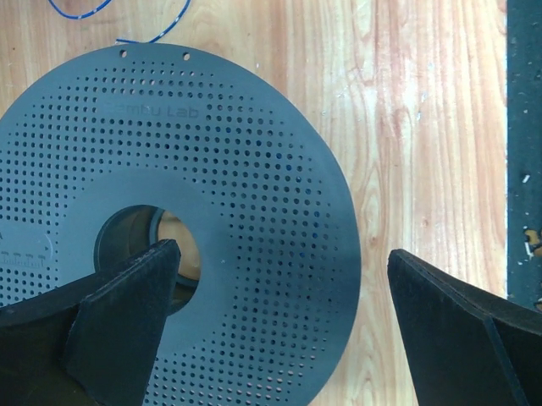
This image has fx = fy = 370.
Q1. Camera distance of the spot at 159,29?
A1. Approximately 22.9cm.

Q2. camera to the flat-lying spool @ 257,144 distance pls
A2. Approximately 15.8cm.

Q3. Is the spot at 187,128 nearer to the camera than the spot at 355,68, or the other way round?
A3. The spot at 187,128.

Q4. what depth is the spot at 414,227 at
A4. Approximately 21.0cm.

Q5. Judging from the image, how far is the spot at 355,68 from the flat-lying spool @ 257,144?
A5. Approximately 9.0cm.

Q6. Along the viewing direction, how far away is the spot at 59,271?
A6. Approximately 18.1cm.

